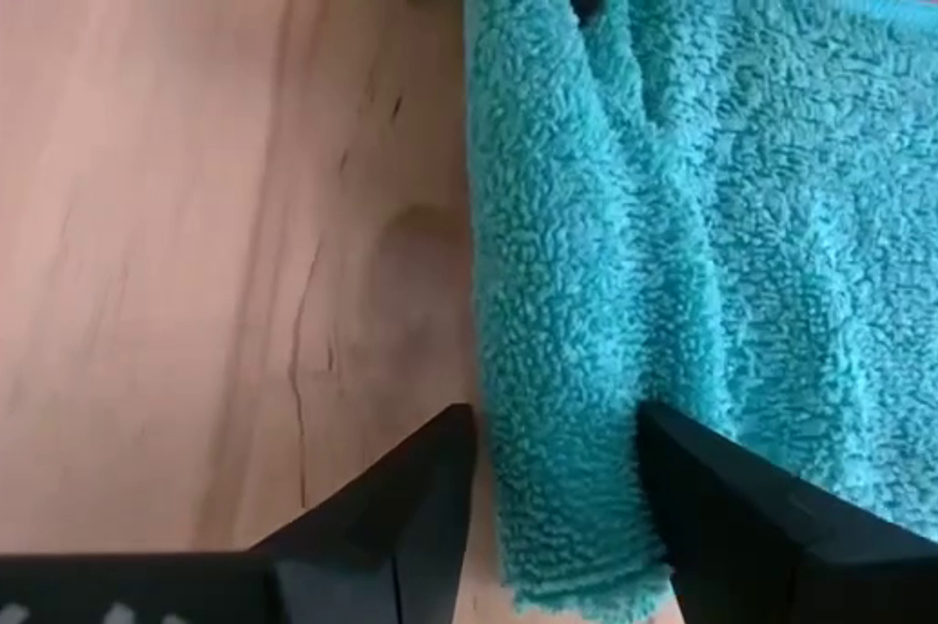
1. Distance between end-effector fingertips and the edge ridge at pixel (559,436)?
1.1 cm
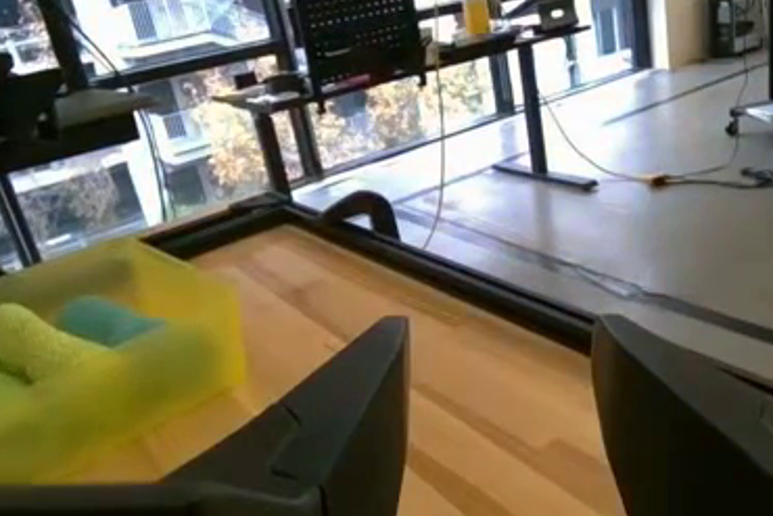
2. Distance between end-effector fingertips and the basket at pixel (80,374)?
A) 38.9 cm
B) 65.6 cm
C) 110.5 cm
A)
